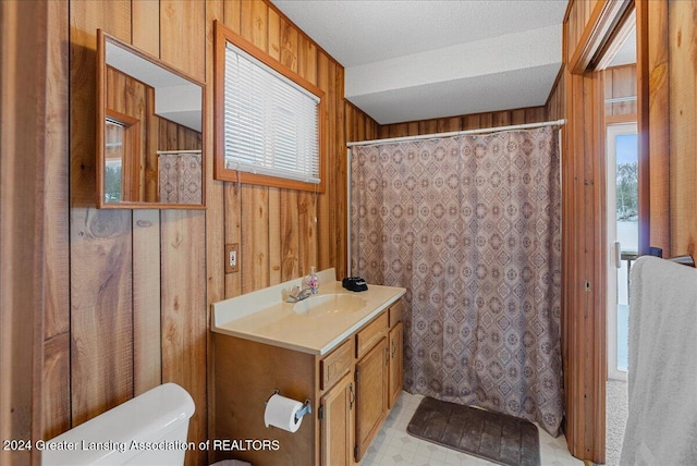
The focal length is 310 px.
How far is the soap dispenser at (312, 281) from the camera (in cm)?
198.1
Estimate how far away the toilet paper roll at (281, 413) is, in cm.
117.9
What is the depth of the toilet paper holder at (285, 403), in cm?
120.0
